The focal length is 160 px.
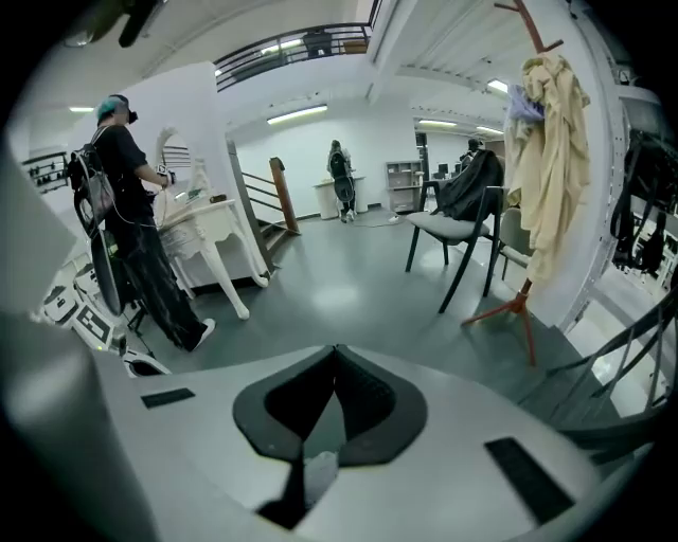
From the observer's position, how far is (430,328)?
69.5cm

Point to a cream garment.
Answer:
(548, 133)

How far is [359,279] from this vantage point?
1178 millimetres

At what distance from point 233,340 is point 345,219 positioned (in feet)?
8.322

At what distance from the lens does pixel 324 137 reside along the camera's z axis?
283.1 cm

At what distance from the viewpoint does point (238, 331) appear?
89.8 cm

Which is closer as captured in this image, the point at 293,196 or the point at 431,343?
the point at 431,343

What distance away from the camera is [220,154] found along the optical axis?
34.07 inches

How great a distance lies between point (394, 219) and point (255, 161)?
127.04 inches

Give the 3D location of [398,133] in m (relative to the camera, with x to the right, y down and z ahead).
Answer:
(1.357, -3.024, 2.819)

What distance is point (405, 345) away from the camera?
0.653m

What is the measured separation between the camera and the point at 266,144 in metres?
2.802

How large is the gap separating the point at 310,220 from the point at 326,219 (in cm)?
41.6

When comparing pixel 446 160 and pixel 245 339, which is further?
pixel 446 160

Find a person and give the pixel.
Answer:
(129, 217)

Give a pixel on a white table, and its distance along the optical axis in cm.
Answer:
[217,228], 85.9 cm

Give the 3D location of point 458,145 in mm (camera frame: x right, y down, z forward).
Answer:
(3855, -3970, 3638)

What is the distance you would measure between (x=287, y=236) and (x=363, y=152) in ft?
8.146

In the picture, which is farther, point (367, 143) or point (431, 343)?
point (367, 143)

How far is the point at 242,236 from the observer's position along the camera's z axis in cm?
111.0
